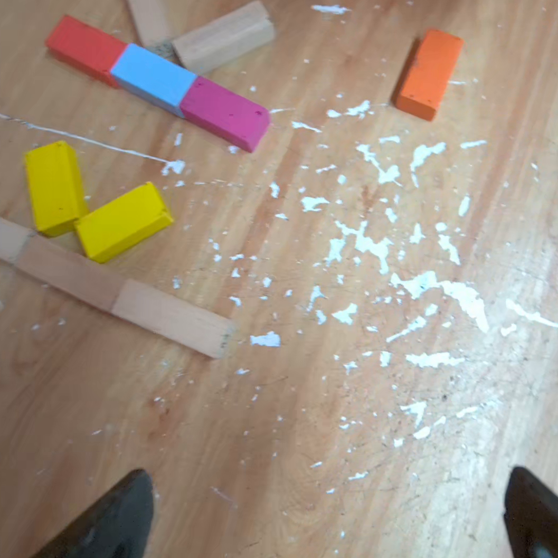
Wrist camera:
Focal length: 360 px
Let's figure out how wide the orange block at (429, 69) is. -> 3.2 cm
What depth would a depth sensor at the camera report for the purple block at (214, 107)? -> 25.9 cm
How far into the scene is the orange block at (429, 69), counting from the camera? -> 26.4 cm
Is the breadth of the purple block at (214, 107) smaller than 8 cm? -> yes
